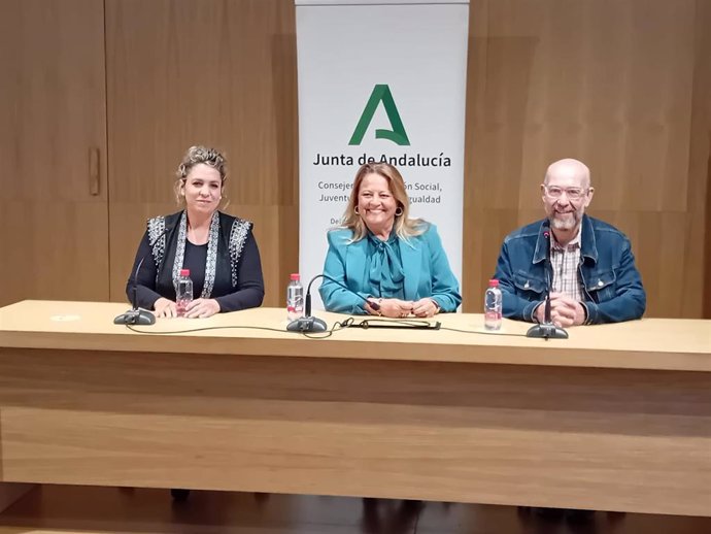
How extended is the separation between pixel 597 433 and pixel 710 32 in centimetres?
313

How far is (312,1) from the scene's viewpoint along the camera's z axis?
4.11 m

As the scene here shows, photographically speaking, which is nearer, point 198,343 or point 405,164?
point 198,343

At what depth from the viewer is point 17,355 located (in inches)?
100.0

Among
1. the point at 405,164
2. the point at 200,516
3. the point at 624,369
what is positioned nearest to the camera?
the point at 624,369

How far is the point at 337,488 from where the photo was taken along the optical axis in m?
2.45

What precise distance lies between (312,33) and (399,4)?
0.49m

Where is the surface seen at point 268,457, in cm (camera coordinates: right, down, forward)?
(-28, 62, 246)

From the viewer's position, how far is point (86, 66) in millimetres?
4852

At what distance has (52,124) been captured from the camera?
4941 millimetres

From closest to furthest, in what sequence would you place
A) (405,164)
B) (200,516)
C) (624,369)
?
1. (624,369)
2. (200,516)
3. (405,164)

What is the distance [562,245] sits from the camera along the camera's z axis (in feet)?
9.75

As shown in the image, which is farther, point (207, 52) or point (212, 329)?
point (207, 52)

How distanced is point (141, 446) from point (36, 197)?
309 cm

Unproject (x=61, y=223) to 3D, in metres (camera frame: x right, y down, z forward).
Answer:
(-1.97, -0.29, 5.05)

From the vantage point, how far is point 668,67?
452cm

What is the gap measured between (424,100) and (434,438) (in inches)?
88.7

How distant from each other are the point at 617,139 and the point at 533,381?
8.89 feet

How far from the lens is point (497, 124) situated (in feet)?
15.4

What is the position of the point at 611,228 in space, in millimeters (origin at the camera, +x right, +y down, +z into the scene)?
(1018, -154, 3004)

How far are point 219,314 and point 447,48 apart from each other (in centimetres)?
211

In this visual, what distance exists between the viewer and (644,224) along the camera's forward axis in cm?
469

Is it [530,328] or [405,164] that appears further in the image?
[405,164]
